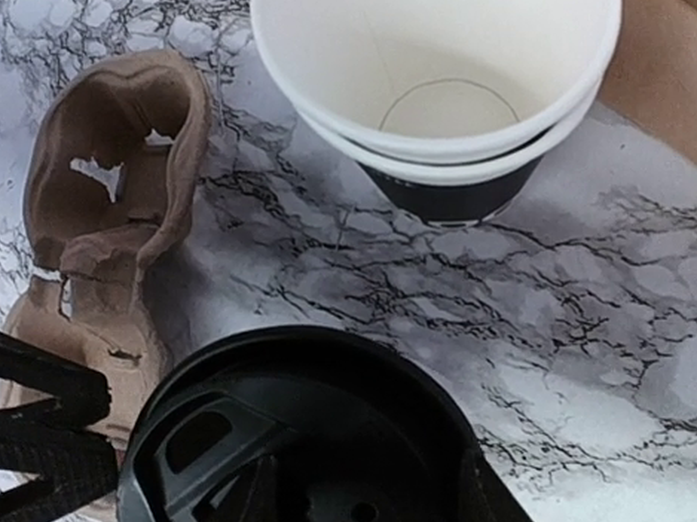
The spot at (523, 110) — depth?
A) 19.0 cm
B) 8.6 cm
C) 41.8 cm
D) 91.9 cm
A

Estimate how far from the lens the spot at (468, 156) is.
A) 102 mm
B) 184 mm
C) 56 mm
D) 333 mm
A

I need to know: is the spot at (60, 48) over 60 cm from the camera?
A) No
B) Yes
A

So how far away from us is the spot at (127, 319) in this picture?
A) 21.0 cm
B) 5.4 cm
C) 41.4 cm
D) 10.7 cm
A

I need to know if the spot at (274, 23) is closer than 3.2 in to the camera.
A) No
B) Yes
A

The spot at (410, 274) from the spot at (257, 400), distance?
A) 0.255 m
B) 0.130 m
B

